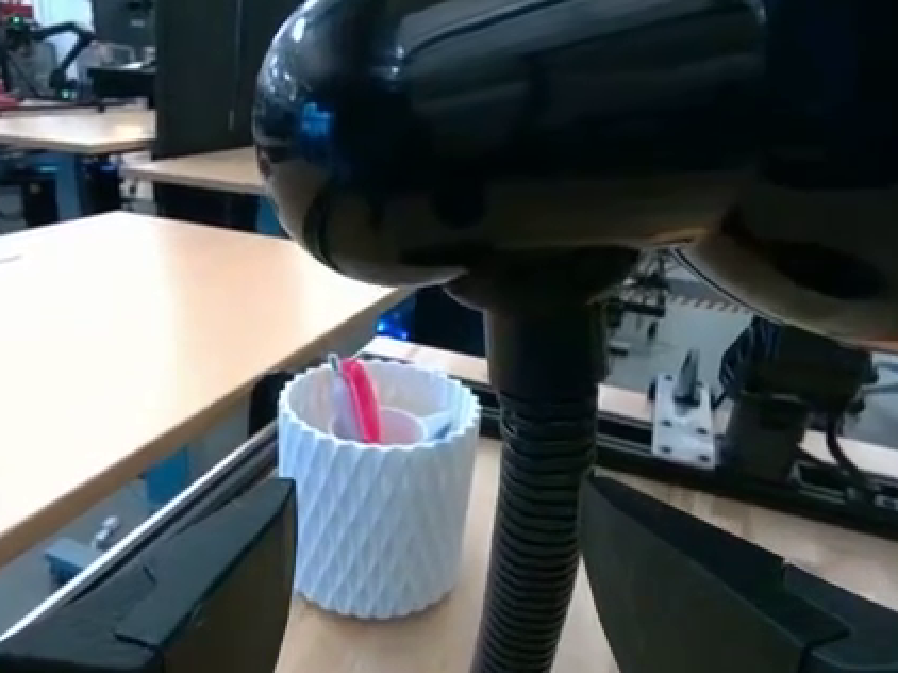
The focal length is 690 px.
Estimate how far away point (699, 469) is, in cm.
54.8
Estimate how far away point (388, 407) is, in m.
0.430
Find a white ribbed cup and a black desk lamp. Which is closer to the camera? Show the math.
White ribbed cup: at (384, 493), depth ≈ 35.6 cm
Black desk lamp: at (786, 88), depth ≈ 8.2 cm
Comparison: 8.2 < 35.6
Closer to the camera: black desk lamp
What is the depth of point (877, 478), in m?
0.555
